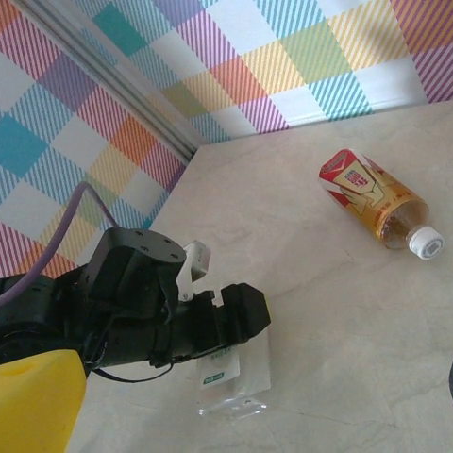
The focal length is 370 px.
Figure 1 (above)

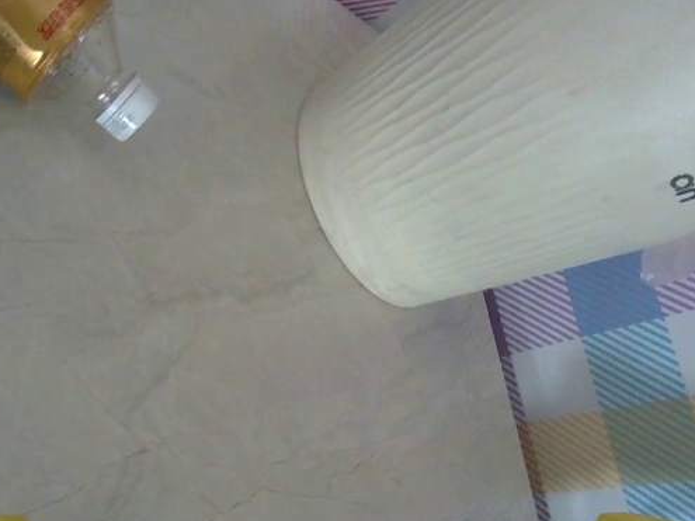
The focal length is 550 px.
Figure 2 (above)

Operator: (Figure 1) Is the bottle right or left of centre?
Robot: right
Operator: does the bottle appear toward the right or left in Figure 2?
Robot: left
